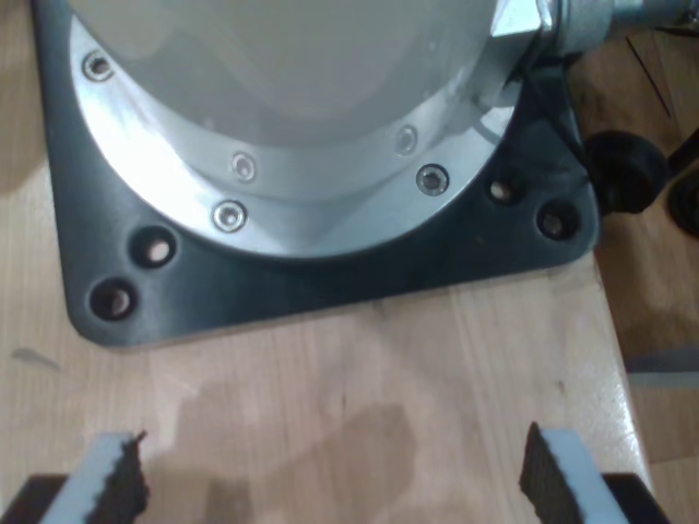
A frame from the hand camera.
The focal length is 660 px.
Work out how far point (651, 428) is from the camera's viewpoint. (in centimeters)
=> The depth is 85.9 cm.
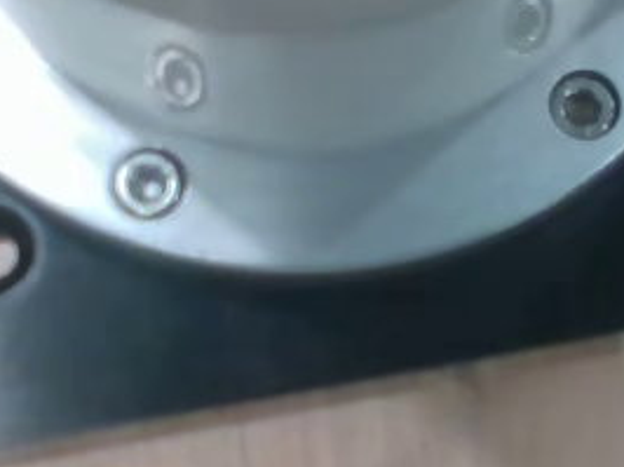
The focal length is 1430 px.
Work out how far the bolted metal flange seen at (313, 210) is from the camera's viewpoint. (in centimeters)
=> The depth is 17.5 cm.
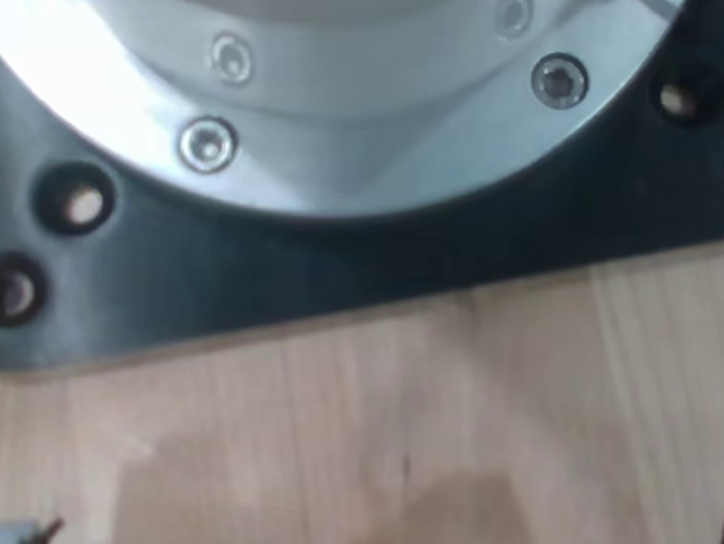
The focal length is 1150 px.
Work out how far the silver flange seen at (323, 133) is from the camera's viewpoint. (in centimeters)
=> The depth is 17.4 cm.
